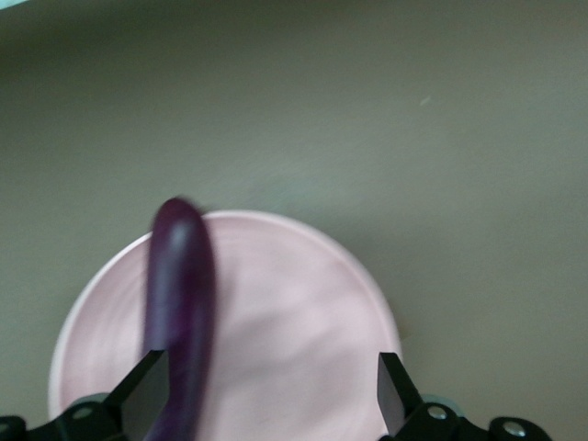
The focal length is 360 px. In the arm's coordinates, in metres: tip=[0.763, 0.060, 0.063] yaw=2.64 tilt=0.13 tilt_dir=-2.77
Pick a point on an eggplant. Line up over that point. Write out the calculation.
Eggplant: at (180, 302)
Spot straight below the gripper: (272, 321)
Gap right in the picture ≈ -0.047 m
Gap up in the picture ≈ 0.023 m
Picture right, in the arm's axes = (cos(yaw), sin(yaw)) = (cos(2.64), sin(2.64)) = (-0.877, 0.481)
Picture up, in the arm's axes = (-sin(yaw), cos(yaw)) = (-0.481, -0.877)
Move = gap right × picture right + gap up × picture up = -0.047 × (-0.877, 0.481) + 0.023 × (-0.481, -0.877) = (0.030, -0.043) m
New position = tip + move = (0.763, 0.060) + (0.030, -0.043) = (0.793, 0.017) m
Length of the move = √(0.030² + (-0.043)²) = 0.052 m
Lined up to begin with (within 0.02 m)? 0.052 ≥ 0.02, so no
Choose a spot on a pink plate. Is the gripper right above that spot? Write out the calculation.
Pink plate: at (305, 321)
Spot straight below the gripper: (272, 321)
Gap right in the picture ≈ 0.021 m
Gap up in the picture ≈ 0.000 m
Picture right, in the arm's axes = (cos(yaw), sin(yaw)) = (cos(2.64), sin(2.64)) = (-0.877, 0.481)
Picture up, in the arm's axes = (-sin(yaw), cos(yaw)) = (-0.481, -0.877)
Move = gap right × picture right + gap up × picture up = 0.021 × (-0.877, 0.481) + 0.000 × (-0.481, -0.877) = (-0.018, 0.010) m
New position = tip + move = (0.763, 0.060) + (-0.018, 0.010) = (0.745, 0.070) m
Length of the move = √((-0.018)² + 0.010²) = 0.021 m
Lined up (within 0.02 m)? 0.021 ≥ 0.02, so no
